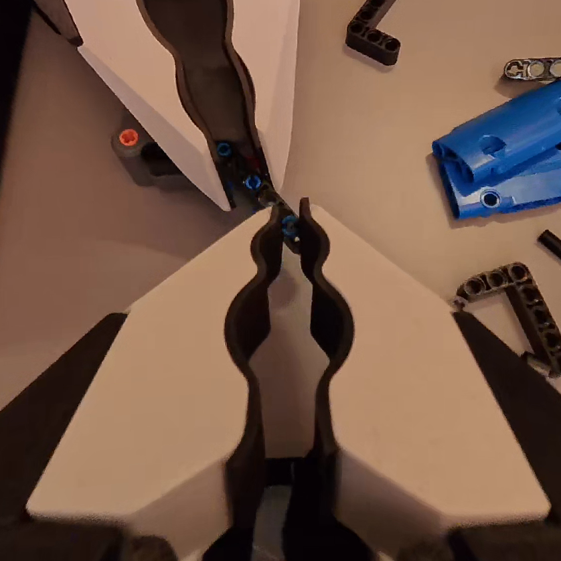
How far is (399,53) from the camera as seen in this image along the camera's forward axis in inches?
8.27

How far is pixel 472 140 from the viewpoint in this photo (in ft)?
0.613

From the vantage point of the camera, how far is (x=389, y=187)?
199 millimetres

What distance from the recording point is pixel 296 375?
7.09 inches

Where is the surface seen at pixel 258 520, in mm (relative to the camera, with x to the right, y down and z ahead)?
(-6, 73, 167)

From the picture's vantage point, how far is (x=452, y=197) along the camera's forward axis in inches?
7.48

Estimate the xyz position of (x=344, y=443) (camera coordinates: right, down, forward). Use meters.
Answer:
(0.009, 0.021, 0.072)

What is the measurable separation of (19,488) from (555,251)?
0.177 meters

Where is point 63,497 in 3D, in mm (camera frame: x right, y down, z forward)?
(-26, 26, 67)

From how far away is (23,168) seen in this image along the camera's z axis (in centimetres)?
20.7

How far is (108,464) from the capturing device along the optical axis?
70 mm

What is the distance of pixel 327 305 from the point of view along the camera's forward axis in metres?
0.103

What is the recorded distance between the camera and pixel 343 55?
217 mm
